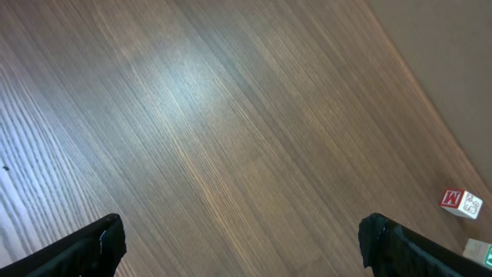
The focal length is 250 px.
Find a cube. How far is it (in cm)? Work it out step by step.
Pixel: (460, 202)
Edges: (456, 214), (466, 191)
Apparent size = √((466 - 456)² + (214 - 191)²) = 25 px
Physical size ≈ 3.7 cm
Depth = focal length · physical size / apparent size = 250 · 3.7 / 25 = 37.0 cm
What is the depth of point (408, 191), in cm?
37.5
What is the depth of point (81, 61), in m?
0.342
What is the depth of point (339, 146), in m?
0.371
